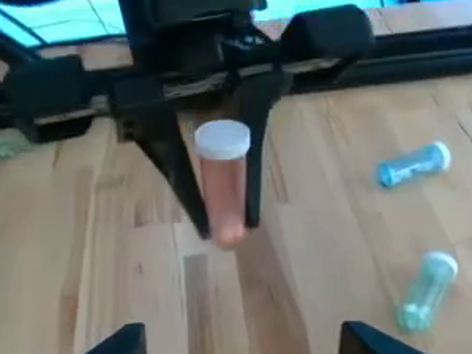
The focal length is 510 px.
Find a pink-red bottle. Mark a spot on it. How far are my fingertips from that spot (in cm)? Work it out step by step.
Where the fingertips would meet: at (253, 342), depth: about 10.9 cm
Pink-red bottle: at (226, 192), depth: about 25.9 cm
Ahead = object depth - fingertip depth = 25.9 - 10.9 = 15.0 cm
Right of the fingertips: about 0.1 cm
Down from the fingertips: about -5.0 cm
Straight-line distance = sqrt(ahead^2 + right^2 + down^2) = sqrt(15.0^2 + 0.1^2 + (-5.0)^2) = 15.8 cm
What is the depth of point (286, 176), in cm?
49.0
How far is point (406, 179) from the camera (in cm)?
47.2
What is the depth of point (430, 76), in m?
0.573
